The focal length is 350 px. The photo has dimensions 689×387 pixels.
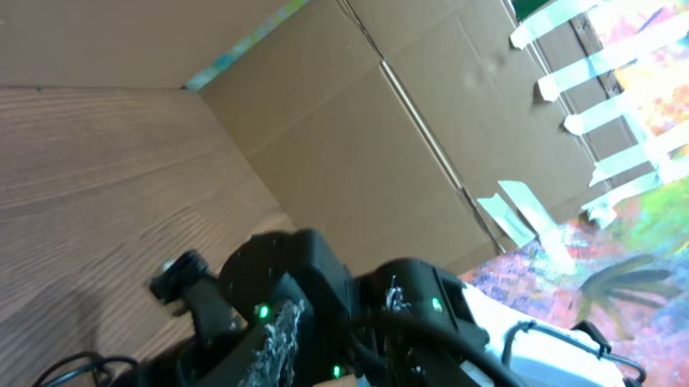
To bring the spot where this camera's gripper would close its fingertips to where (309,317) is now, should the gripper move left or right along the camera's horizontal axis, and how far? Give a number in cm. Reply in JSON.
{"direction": "left", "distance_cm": 2.2}

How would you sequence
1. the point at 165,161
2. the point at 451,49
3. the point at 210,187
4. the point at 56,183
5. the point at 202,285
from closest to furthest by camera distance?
the point at 202,285 → the point at 56,183 → the point at 165,161 → the point at 210,187 → the point at 451,49

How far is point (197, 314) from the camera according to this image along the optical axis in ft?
0.872

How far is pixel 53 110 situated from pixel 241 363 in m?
0.624

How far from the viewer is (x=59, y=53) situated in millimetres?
476

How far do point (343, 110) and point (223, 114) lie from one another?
0.324m

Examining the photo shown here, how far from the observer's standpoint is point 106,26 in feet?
1.602

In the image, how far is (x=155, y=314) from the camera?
469 mm

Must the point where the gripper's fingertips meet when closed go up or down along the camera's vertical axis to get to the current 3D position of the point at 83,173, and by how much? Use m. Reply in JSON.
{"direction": "up", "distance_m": 0.063}

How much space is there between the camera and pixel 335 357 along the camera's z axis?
238 mm

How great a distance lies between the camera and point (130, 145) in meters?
0.602

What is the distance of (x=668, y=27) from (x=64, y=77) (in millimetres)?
1221

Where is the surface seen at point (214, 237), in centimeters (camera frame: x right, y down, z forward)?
(-24.8, 8.1, 66.3)

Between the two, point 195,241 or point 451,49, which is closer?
point 195,241

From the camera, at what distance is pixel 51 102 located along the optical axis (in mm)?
510

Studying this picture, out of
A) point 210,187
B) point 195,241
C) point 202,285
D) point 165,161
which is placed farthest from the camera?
point 210,187

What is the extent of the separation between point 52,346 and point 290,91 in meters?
0.710

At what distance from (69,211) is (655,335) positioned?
1397 millimetres

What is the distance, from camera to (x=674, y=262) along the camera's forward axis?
92.5 centimetres

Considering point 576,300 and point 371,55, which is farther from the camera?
point 576,300

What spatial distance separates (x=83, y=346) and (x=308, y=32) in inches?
30.32

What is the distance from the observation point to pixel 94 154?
0.525 metres

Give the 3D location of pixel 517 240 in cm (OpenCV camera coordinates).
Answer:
(46.9, 12.5, 94.9)

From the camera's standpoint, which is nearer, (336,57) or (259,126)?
(336,57)

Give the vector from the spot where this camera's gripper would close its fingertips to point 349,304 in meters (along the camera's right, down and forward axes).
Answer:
(0.004, 0.041, 0.142)

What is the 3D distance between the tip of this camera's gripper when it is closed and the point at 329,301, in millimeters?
129

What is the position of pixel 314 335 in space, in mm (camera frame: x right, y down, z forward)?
(-20, 95, 233)
